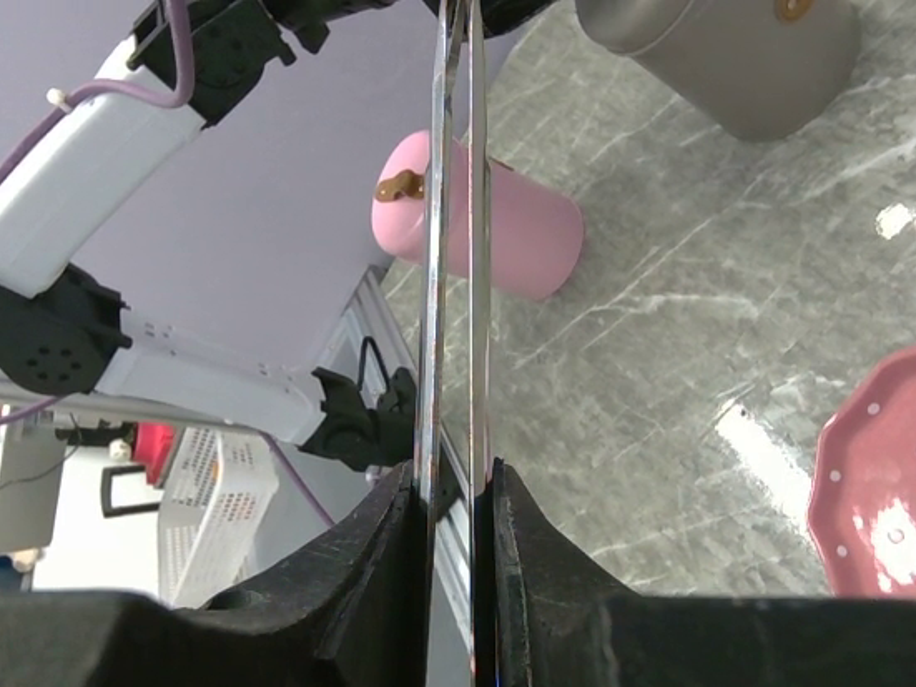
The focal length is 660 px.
How far apart are the jaw tips and the plate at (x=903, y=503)? I need it in cm. Tell me briefly. Straight-line range from the fingertips to the plate: 31.9 centimetres.
